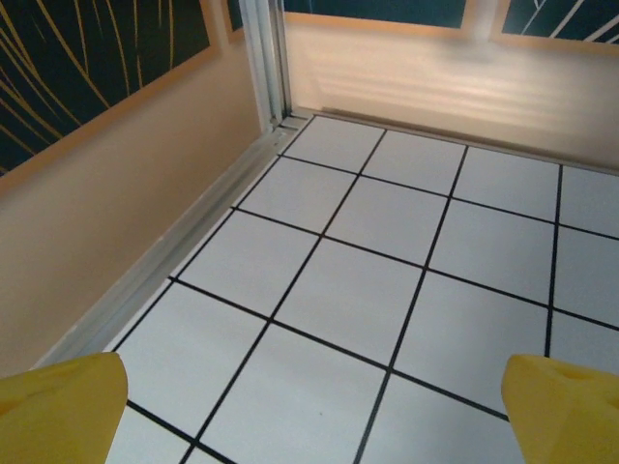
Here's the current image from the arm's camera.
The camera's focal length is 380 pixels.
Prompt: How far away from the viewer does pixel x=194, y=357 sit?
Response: approx. 28.8 cm

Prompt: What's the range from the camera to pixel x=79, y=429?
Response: approx. 7.7 cm

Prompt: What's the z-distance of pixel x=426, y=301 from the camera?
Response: approx. 31.1 cm

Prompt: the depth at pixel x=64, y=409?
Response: approx. 7.2 cm

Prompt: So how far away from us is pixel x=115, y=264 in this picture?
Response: approx. 37.4 cm

